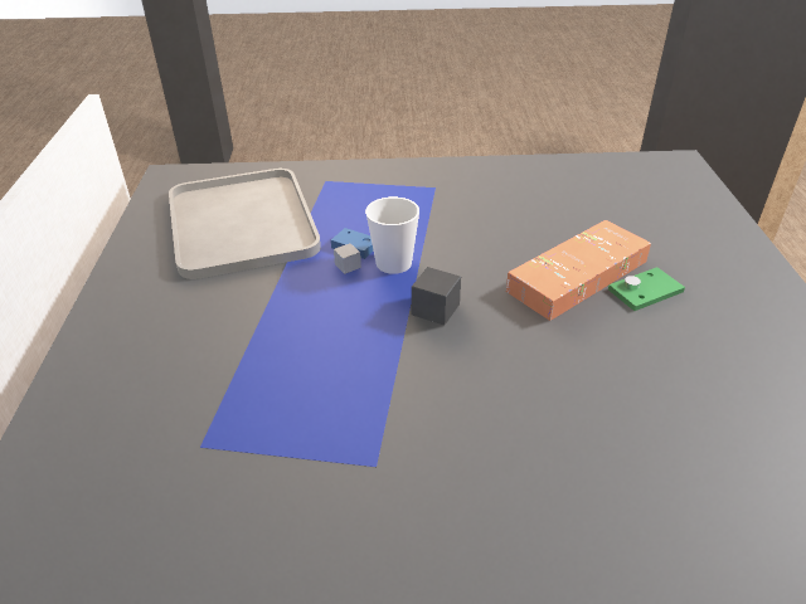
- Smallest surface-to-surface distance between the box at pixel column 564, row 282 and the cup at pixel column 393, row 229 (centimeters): 16.2
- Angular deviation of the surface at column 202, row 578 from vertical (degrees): 90
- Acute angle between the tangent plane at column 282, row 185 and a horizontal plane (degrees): 0
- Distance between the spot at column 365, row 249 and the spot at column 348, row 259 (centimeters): 5.1
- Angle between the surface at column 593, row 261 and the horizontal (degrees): 0
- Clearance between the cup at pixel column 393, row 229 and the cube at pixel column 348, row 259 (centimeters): 2.2
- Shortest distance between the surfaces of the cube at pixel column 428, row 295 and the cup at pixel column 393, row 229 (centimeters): 6.5
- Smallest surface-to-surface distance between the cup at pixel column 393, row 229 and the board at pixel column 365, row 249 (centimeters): 1.8
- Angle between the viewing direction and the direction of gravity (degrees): 51
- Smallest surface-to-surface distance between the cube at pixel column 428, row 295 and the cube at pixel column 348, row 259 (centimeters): 13.2
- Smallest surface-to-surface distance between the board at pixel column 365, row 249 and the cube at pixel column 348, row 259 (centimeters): 0.9
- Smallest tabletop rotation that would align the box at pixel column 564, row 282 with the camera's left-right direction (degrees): 39
